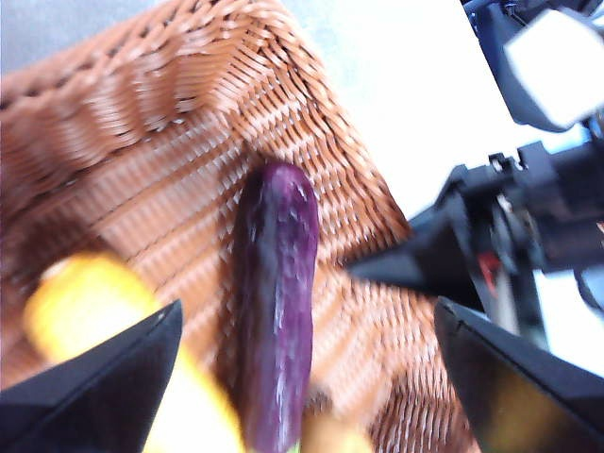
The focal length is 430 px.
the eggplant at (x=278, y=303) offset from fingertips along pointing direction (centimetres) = 7.8
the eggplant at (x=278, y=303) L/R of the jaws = left
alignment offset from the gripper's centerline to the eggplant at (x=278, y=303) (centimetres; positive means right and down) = (-1.6, 4.2)
